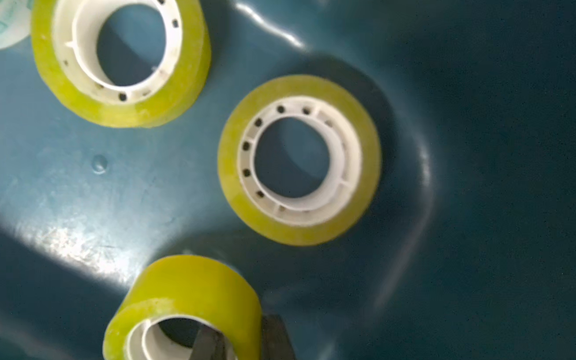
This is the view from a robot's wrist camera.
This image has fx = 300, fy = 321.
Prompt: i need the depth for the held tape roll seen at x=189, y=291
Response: Maybe 8.1 cm.

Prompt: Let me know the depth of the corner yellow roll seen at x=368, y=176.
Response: That's 9.4 cm.

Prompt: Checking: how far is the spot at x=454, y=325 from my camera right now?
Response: The spot at x=454, y=325 sits about 9.2 cm away.

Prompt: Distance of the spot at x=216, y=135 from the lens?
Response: Close to 10.0 cm.

